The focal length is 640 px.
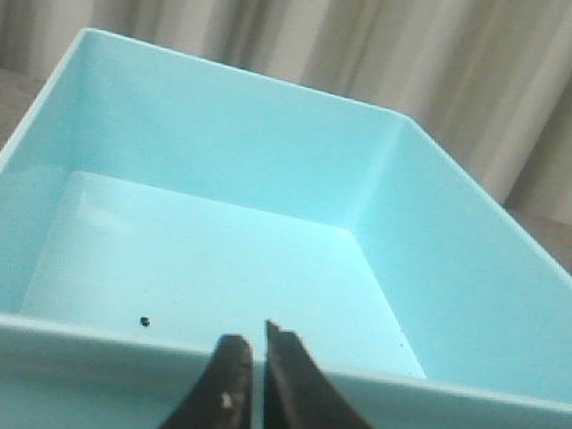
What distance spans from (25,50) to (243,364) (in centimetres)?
59.7

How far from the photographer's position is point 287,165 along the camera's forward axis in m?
0.46

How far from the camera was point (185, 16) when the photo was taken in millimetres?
617

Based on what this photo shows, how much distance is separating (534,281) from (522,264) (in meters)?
0.01

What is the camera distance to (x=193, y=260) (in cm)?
39.1

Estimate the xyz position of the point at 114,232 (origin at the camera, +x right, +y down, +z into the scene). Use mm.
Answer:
(-105, 11, 390)

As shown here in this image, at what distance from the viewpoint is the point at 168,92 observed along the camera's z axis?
0.43 metres

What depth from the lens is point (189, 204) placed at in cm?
45.4

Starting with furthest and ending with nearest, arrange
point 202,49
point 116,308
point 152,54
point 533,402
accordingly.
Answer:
point 202,49, point 152,54, point 116,308, point 533,402

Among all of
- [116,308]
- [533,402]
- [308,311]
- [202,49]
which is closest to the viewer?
[533,402]

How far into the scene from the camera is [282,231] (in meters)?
0.46

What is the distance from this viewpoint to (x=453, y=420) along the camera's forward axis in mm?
186

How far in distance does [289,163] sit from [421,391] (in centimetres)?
29.8

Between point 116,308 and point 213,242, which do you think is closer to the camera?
point 116,308

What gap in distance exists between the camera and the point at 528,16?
26.47 inches

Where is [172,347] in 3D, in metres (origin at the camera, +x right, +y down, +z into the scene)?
(-0.028, 0.033, 0.159)

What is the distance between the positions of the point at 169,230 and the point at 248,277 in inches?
2.44

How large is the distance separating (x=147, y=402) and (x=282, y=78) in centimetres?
51.7

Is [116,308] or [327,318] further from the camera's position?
[327,318]

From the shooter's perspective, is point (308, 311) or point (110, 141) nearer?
point (308, 311)

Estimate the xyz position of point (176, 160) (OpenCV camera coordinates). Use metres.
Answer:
(-0.077, -0.038, 0.449)

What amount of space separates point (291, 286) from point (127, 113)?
0.16m

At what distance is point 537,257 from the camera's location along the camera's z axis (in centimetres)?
30.2
